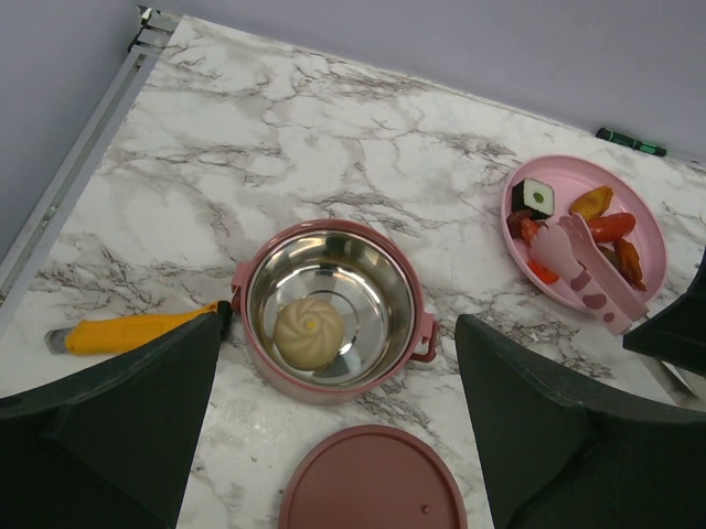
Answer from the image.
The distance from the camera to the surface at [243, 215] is 43 cm.
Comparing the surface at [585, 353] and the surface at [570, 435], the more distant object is the surface at [585, 353].
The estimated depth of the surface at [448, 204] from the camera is 48 cm.
